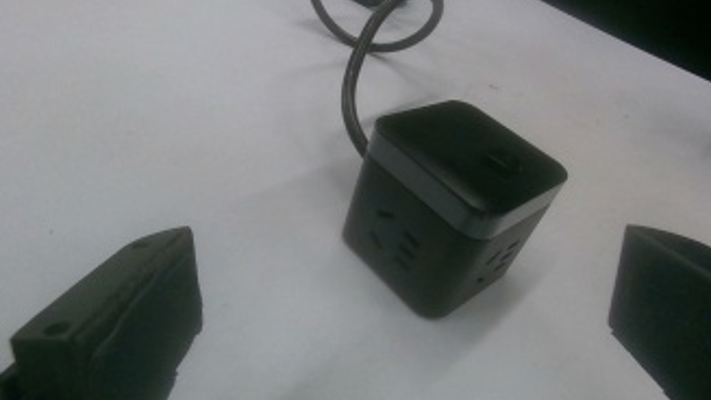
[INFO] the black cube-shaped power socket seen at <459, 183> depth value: 15.3 cm.
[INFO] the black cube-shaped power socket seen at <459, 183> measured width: 7.3 cm.
